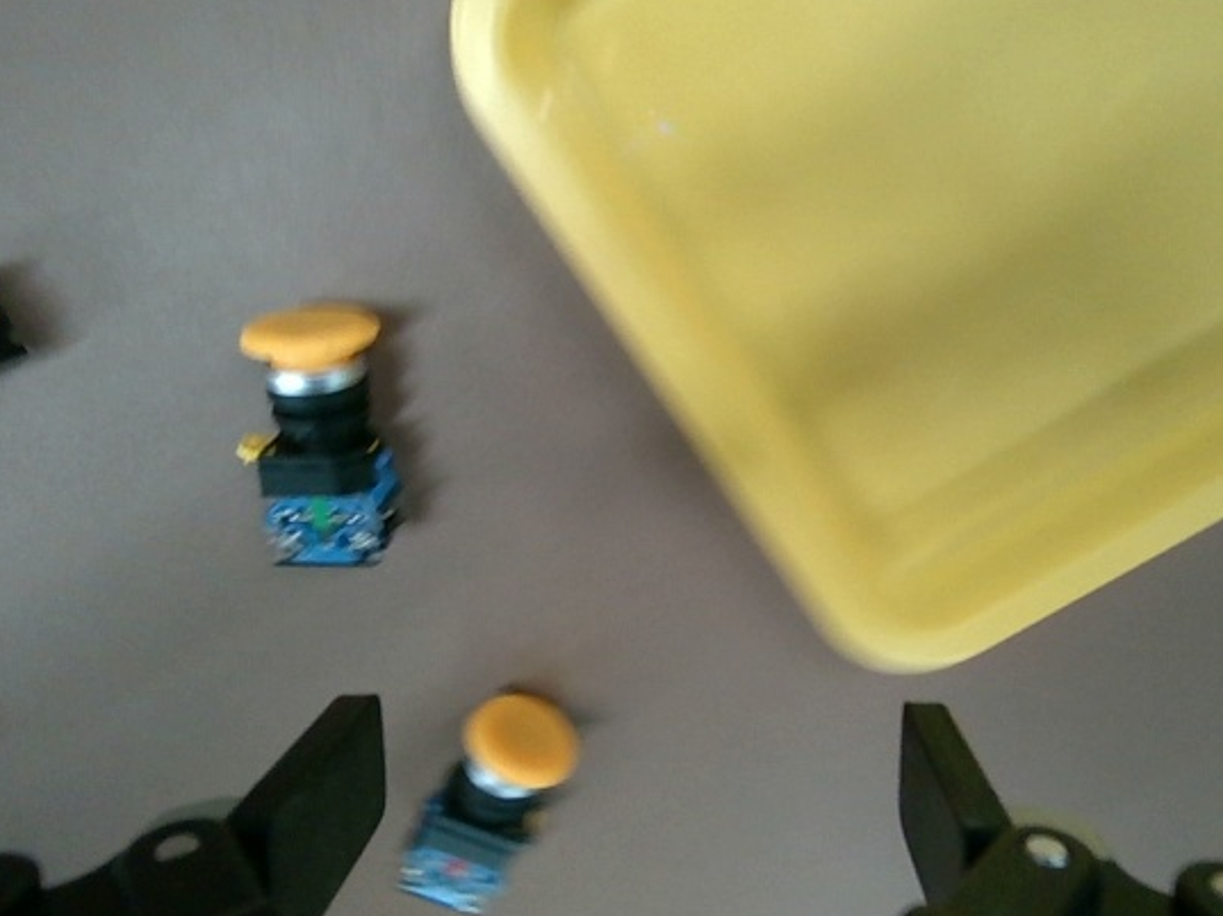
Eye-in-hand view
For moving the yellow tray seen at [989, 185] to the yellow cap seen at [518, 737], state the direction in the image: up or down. down
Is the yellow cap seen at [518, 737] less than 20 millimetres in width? no
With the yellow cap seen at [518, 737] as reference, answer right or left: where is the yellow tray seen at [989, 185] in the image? right
